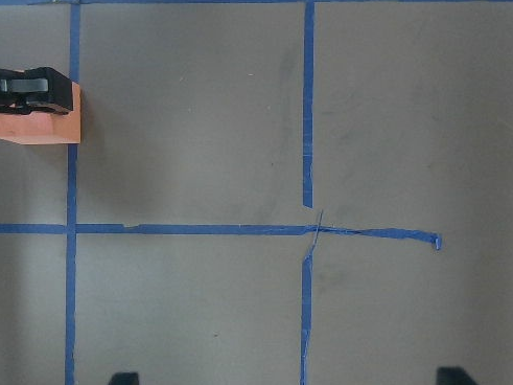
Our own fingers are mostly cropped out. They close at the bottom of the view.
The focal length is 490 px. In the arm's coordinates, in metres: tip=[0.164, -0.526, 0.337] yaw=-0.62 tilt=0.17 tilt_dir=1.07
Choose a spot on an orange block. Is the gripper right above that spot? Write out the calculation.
Orange block: at (36, 127)
Spot straight below the gripper: (271, 285)
Offset right in the picture ≈ -0.209 m
Offset up in the picture ≈ 0.151 m
Picture right, in the arm's axes = (cos(yaw), sin(yaw)) = (cos(-0.62), sin(-0.62)) = (0.814, -0.581)
Picture up, in the arm's axes = (-sin(yaw), cos(yaw)) = (0.581, 0.814)
Move = offset right × picture right + offset up × picture up = -0.209 × (0.814, -0.581) + 0.151 × (0.581, 0.814) = (-0.082, 0.244) m
Goal = tip + move = (0.164, -0.526) + (-0.082, 0.244) = (0.082, -0.282) m
Length of the move = √((-0.082)² + 0.244²) = 0.257 m
Lined up (within 0.02 m)? 0.257 ≥ 0.02, so no
